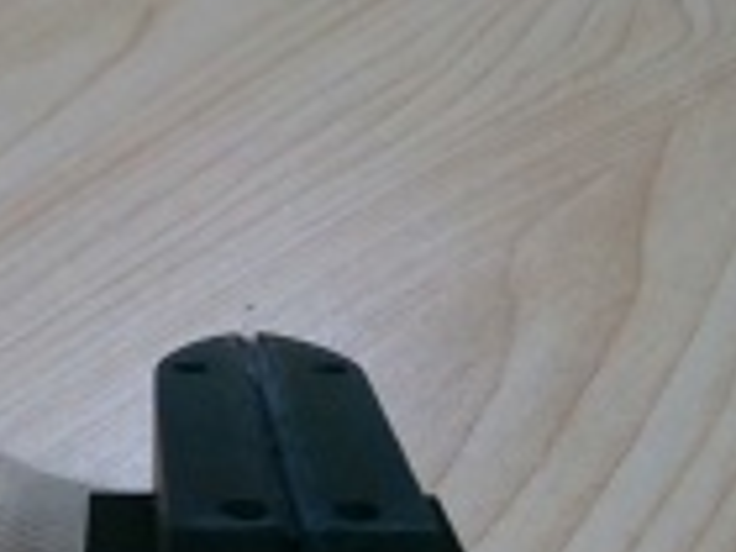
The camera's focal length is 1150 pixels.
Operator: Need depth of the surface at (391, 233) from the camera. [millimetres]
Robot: 228
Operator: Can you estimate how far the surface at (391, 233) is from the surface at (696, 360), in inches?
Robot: 2.3
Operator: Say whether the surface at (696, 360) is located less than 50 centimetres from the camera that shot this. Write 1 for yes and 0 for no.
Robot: 1
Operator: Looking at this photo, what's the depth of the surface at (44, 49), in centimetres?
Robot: 24.4
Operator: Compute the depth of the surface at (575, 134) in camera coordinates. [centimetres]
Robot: 25.8
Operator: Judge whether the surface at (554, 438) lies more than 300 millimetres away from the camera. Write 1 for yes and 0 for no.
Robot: 0
